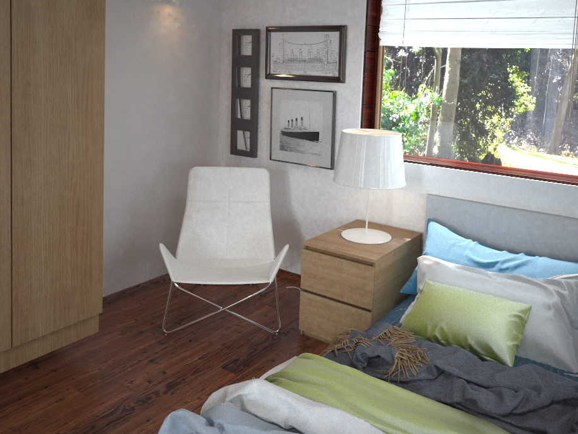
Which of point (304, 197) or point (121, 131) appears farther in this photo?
point (304, 197)

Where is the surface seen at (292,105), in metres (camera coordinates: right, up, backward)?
(0.02, 0.73, -3.60)

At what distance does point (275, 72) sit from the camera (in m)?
3.64

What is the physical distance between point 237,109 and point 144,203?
0.92 meters

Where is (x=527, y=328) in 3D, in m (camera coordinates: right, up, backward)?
(0.98, -0.45, -2.36)

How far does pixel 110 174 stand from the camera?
338cm

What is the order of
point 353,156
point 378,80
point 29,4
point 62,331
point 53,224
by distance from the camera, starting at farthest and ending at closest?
point 378,80 > point 353,156 > point 62,331 > point 53,224 > point 29,4

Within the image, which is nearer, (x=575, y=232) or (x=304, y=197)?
(x=575, y=232)

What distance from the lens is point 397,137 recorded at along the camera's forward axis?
2.89 metres

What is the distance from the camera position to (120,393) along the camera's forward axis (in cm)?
259

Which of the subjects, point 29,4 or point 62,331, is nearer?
point 29,4

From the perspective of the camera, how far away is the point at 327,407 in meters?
1.81

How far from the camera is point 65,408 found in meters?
2.47

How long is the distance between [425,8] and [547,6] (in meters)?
0.68

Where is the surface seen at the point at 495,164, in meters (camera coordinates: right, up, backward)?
(1.16, 0.29, -3.09)

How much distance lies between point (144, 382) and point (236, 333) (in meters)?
0.61

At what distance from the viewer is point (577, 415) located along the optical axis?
169 centimetres

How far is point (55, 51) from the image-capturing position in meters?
2.28

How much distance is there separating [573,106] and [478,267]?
98cm

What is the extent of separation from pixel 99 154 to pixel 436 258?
5.71 feet

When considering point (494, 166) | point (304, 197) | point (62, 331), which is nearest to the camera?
point (62, 331)

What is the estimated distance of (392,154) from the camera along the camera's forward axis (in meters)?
2.88

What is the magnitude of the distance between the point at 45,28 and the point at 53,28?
0.04 metres
